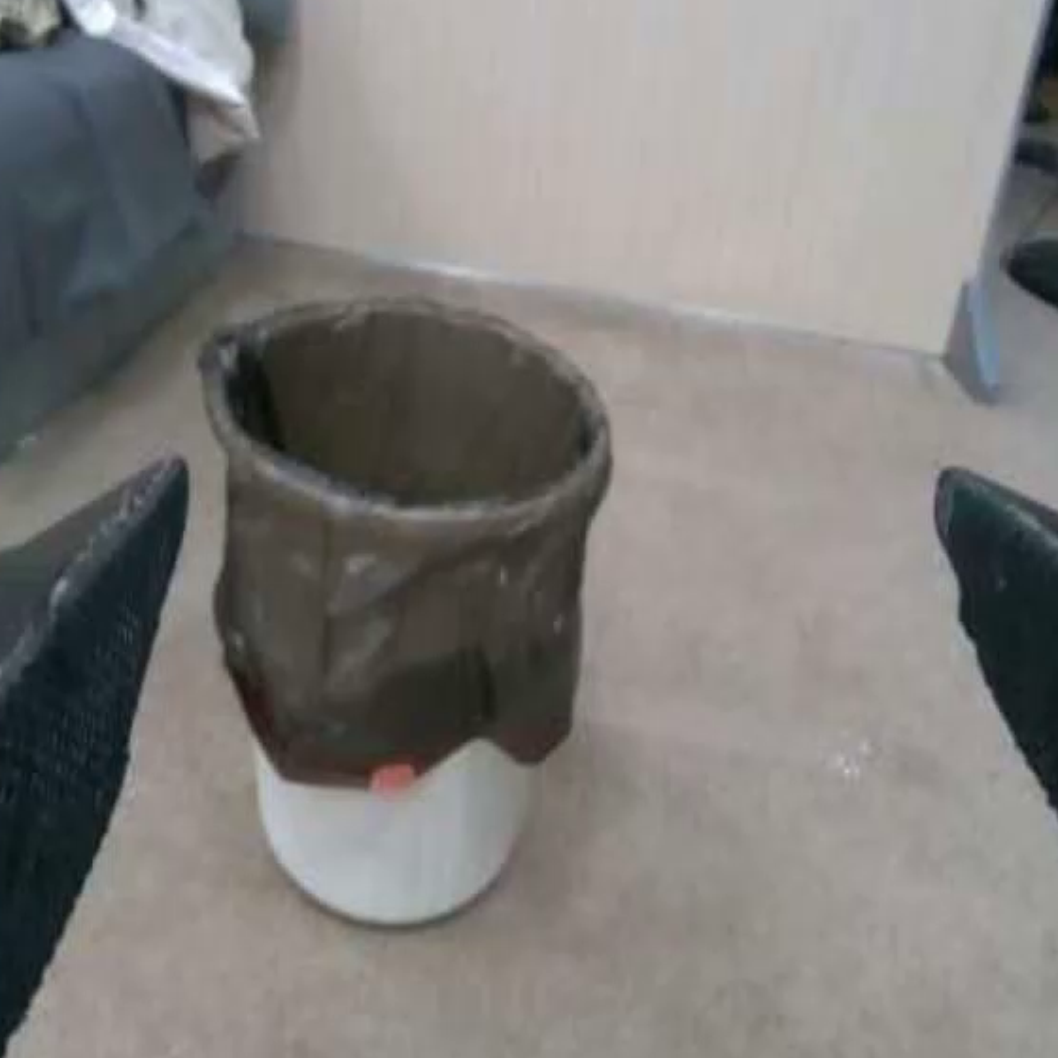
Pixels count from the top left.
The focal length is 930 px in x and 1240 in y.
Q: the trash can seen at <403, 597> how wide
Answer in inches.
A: 8.5 inches or so.
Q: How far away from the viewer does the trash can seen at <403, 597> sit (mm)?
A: It's 482 millimetres away.
